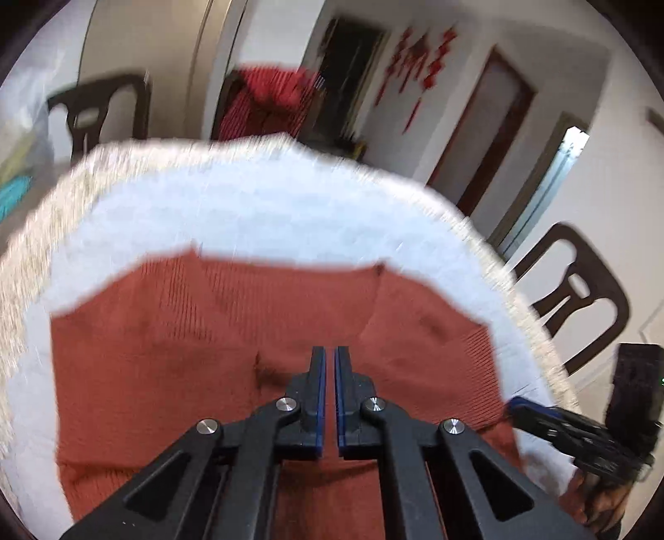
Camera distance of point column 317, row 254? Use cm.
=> 26.4 centimeters
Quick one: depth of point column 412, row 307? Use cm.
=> 24.1 centimeters
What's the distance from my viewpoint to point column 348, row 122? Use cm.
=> 311.4 centimeters
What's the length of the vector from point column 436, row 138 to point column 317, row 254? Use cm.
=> 225.5 centimeters
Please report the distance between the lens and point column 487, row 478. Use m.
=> 0.043 meters
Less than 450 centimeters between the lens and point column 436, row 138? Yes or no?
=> Yes
